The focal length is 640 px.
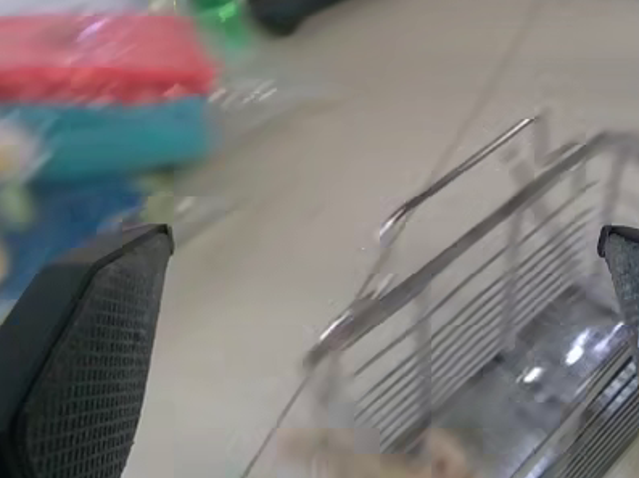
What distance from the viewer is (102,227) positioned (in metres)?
0.472

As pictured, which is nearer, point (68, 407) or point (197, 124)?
point (68, 407)

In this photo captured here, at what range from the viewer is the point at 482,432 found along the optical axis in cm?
33.7

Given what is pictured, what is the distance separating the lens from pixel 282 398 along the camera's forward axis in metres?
0.385

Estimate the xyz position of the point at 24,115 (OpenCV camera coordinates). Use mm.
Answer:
(-214, -91, 459)

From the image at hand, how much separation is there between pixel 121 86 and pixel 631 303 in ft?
1.503

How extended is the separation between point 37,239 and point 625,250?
436 mm

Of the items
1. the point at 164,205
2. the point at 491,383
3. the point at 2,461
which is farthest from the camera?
the point at 164,205

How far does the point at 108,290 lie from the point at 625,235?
0.075 metres

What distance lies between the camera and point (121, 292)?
8.3cm

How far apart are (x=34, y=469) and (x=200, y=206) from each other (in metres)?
0.466

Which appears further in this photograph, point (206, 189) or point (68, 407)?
point (206, 189)

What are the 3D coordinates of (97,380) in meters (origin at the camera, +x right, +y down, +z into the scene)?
(-0.026, 0.016, 0.075)

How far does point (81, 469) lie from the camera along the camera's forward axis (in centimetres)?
7.2

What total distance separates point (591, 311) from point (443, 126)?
238 mm

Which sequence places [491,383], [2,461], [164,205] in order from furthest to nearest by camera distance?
[164,205]
[491,383]
[2,461]

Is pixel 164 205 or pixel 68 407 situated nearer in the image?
pixel 68 407

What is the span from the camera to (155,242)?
3.87 inches

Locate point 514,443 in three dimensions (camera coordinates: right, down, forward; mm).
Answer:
(99, 104, 327)

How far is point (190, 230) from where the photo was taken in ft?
1.651

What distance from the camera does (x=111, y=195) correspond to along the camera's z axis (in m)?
0.490

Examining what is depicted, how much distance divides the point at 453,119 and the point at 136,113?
10.77 inches

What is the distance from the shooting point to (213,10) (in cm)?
67.3
